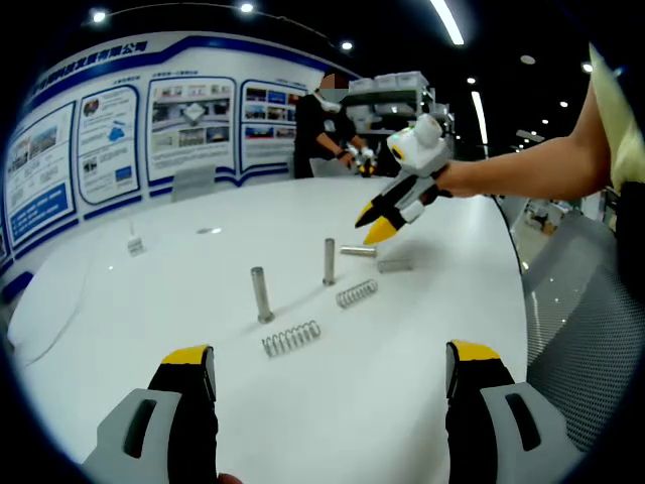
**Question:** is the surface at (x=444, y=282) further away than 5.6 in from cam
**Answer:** yes

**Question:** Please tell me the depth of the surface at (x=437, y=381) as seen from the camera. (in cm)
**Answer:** about 13.2 cm

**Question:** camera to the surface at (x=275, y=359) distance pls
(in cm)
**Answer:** about 16.0 cm

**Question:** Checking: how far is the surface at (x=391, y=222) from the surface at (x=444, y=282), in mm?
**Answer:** about 116 mm

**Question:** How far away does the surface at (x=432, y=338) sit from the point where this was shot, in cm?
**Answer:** about 17.8 cm

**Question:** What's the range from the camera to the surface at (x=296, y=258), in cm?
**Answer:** about 32.8 cm

